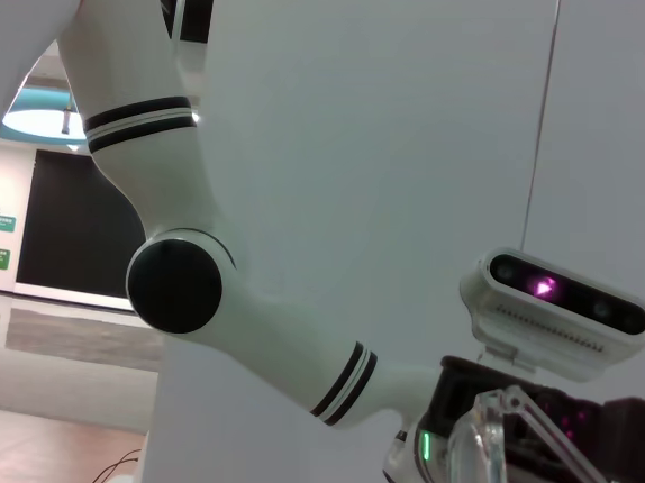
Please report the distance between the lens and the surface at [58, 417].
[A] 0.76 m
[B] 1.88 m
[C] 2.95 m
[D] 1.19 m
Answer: C
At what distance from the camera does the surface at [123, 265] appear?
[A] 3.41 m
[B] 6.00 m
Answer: A
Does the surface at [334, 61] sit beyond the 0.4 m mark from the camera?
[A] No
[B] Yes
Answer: B
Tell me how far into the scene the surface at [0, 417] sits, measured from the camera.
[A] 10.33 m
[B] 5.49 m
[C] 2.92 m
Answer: C
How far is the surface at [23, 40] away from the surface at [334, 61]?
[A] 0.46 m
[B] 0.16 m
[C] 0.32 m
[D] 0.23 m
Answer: A
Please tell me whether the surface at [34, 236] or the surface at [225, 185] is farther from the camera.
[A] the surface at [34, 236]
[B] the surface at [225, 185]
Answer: A
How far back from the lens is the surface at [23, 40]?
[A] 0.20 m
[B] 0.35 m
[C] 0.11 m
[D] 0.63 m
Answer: B
